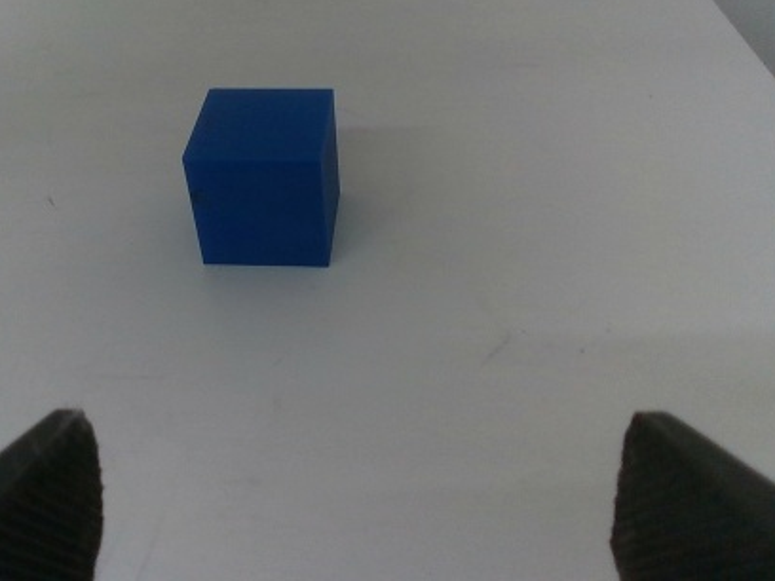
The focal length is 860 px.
Query: Relative to the gripper, how far over to the left or right is the blue cube at column 263, row 179?
Options: right by 1 inch | left by 1 inch
Result: left by 1 inch
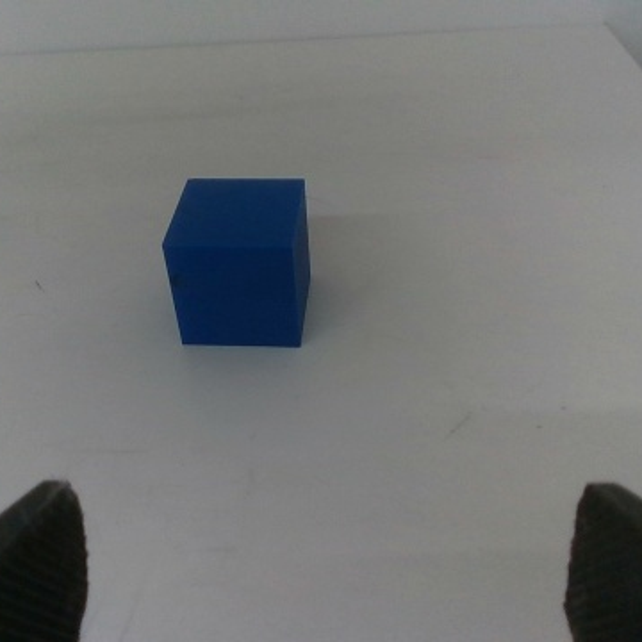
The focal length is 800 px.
Query: Relative to the gripper, how far over to the left or right is the blue cube at column 238, row 257?
Options: left by 1 inch | right by 1 inch
Result: left by 1 inch
